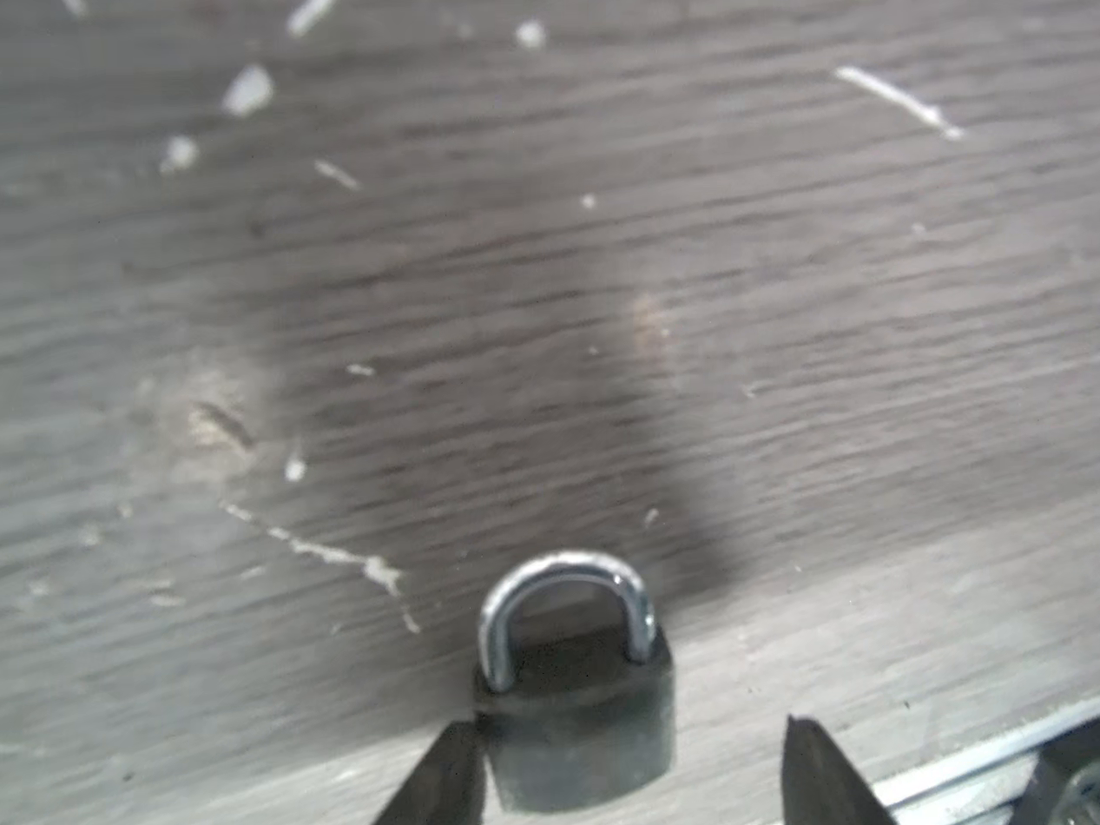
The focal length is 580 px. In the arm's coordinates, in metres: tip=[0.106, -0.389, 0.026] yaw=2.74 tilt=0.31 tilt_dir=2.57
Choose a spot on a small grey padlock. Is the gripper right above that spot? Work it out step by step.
Small grey padlock: at (578, 739)
Going straight down, the gripper lands at: (619, 750)
Offset right in the image ≈ -0.006 m
Offset up in the image ≈ 0.005 m
Image right, in the arm's axes = (cos(yaw), sin(yaw)) = (cos(2.74), sin(2.74)) = (-0.920, 0.391)
Image up, in the arm's axes = (-sin(yaw), cos(yaw)) = (-0.391, -0.920)
Move = offset right * image right + offset up * image up = -0.006 * (-0.920, 0.391) + 0.005 * (-0.391, -0.920) = (0.004, -0.007) m
Target = tip + move = (0.106, -0.389) + (0.004, -0.007) = (0.110, -0.396) m
Distance to move = sqrt(0.004^2 + (-0.007)^2) = 0.008 m
Lined up (within 0.02 m)? 0.008 < 0.02, so yes
